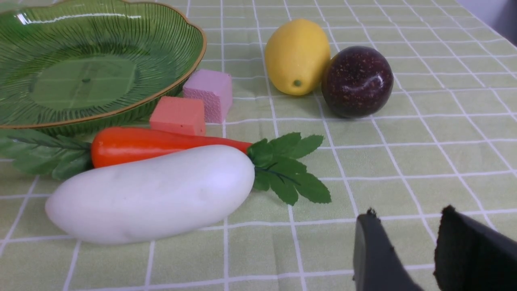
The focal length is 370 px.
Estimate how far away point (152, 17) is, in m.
0.434
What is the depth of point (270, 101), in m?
0.371
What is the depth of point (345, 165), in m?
0.307
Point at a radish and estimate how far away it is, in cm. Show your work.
Position in the image: (144, 200)
Endpoints: (50, 220), (255, 176)
Size in the image = √((255 − 50)² + (220 − 176)²) = 210 px
Physical size ≈ 13.0 cm
Distance = focal length × physical size ÷ size in the image = 370 × 13.0 ÷ 210 = 22.9 cm
